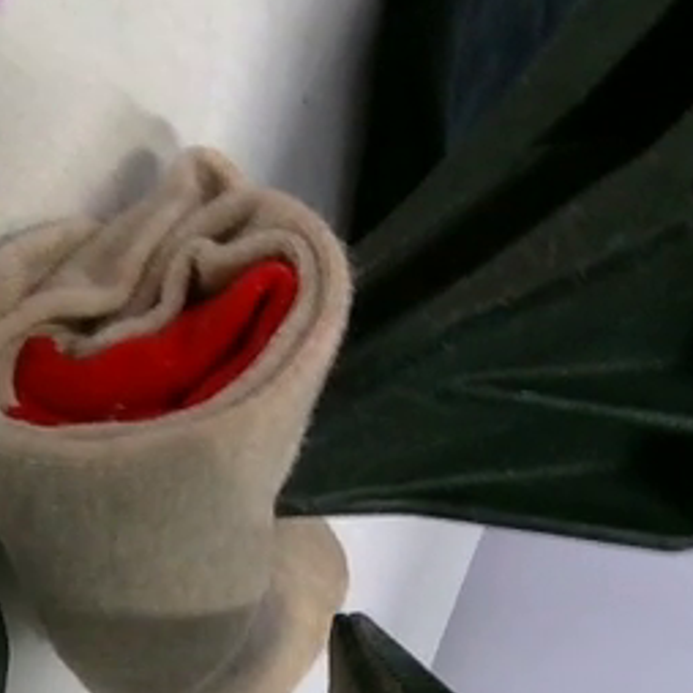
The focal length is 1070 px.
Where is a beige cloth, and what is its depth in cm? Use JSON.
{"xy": [189, 604], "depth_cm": 13.3}
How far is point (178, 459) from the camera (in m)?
0.110
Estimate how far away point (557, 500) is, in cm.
16.9
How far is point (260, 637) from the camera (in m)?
0.153
